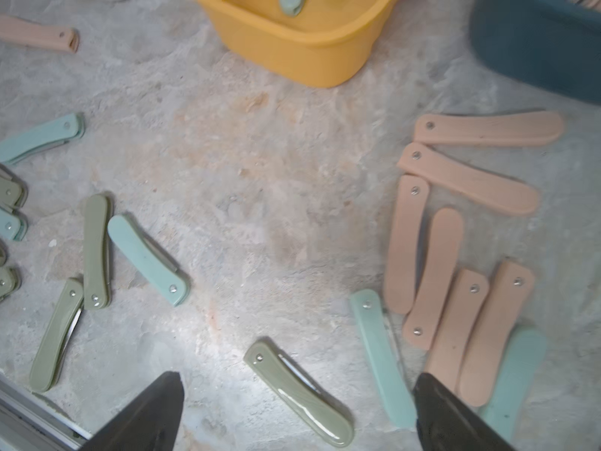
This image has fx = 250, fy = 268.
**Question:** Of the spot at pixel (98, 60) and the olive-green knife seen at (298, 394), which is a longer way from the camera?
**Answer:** the spot at pixel (98, 60)

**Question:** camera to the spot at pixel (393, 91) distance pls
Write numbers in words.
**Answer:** twenty-two centimetres

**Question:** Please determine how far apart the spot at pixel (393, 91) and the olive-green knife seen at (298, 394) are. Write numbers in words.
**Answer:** twenty-five centimetres

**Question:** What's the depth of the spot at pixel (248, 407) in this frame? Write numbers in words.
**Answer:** twenty-one centimetres

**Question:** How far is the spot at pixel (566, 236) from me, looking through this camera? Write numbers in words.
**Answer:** nineteen centimetres

